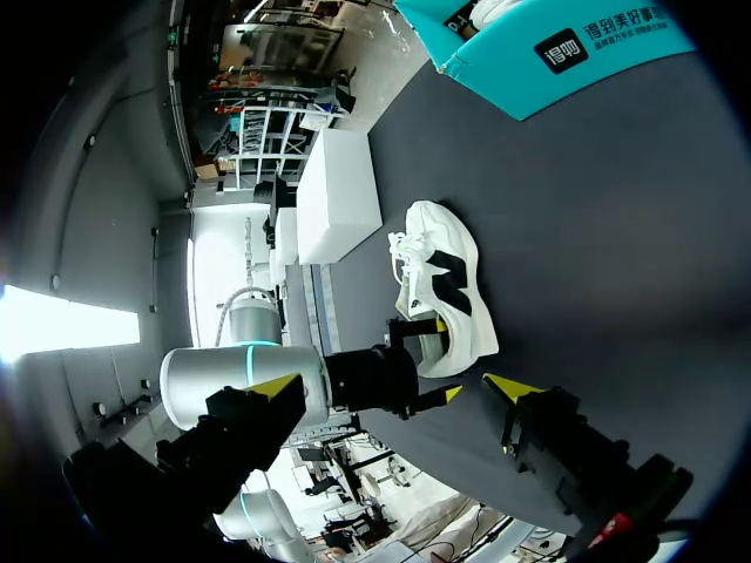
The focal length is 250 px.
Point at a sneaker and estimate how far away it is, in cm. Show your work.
Location: (437, 251)
Edges: (399, 296), (476, 279)
Span in the image = sqrt((476 - 399)**2 + (296 - 279)**2) = 79 px
True span ~ 11.9 cm
Distance from the camera = focal length * true span / span in the image = 250 * 11.9 / 79 = 37.7 cm
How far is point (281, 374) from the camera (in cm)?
21.4
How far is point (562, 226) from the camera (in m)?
0.24
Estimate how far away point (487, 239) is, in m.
0.34
